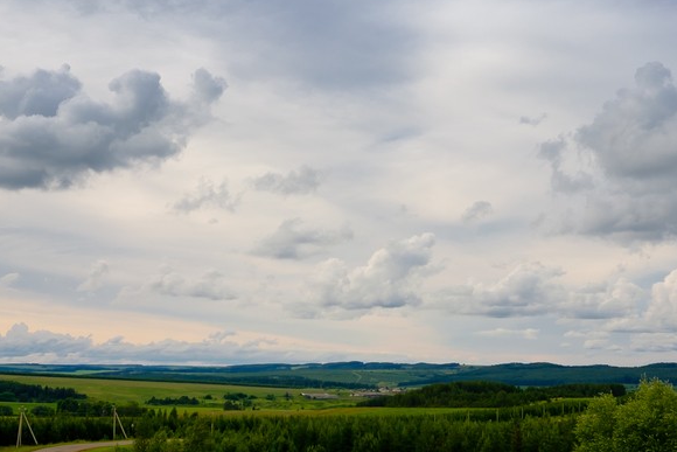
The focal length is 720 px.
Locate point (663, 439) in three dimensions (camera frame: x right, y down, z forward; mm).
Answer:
(11948, 7904, 26948)

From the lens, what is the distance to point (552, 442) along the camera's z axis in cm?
7712

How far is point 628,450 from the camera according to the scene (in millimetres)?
27041

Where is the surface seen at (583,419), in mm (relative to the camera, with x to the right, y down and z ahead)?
(10166, 8112, 30323)

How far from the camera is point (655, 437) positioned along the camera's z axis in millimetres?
27013

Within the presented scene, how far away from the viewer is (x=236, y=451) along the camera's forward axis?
224ft

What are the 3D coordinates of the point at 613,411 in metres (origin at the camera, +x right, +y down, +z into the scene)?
(11.10, 7.55, 29.55)

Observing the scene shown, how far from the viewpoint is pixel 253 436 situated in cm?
7759

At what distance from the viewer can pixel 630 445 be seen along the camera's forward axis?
2720 centimetres

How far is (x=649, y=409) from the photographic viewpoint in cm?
2760

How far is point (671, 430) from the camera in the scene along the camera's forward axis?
88.5ft

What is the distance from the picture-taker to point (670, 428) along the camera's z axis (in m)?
27.0
